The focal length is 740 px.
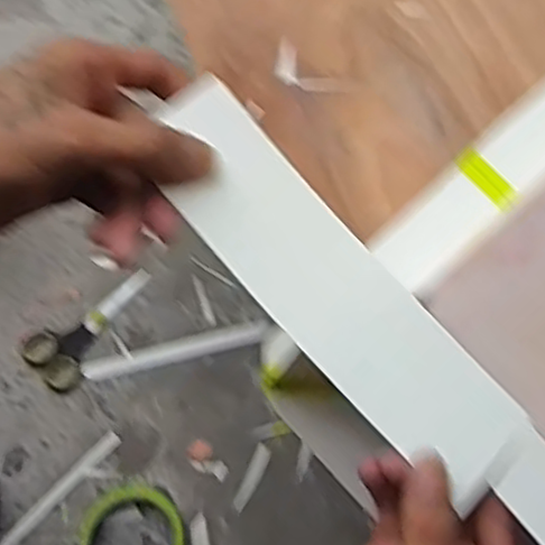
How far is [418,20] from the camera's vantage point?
21.75 inches

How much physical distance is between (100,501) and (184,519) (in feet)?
0.259

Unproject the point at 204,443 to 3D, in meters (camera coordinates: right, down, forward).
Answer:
(-0.064, 0.162, 0.706)

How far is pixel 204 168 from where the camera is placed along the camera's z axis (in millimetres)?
338

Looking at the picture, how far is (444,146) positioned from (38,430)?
17.95 inches

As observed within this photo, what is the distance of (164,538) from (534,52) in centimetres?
53.0

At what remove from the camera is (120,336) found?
729 mm

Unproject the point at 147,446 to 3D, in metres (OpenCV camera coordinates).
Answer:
(-0.118, 0.165, 0.706)

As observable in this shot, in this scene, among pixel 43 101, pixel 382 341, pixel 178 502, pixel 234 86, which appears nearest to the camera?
pixel 43 101

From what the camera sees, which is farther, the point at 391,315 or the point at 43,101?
the point at 391,315

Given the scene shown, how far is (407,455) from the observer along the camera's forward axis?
31.9 centimetres

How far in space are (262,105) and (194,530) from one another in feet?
1.309

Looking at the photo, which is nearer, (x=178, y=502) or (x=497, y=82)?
(x=497, y=82)

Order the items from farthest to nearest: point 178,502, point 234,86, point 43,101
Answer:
point 178,502, point 234,86, point 43,101

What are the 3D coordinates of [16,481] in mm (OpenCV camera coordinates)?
(-241, 196, 703)

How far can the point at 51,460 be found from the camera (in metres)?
0.702

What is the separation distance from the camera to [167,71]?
350 millimetres

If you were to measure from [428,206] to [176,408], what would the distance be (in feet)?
1.103

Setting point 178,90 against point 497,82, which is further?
point 497,82

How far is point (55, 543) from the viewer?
2.250ft

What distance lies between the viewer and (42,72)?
1.006 feet

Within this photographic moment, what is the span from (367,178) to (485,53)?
135mm

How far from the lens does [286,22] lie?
21.38 inches
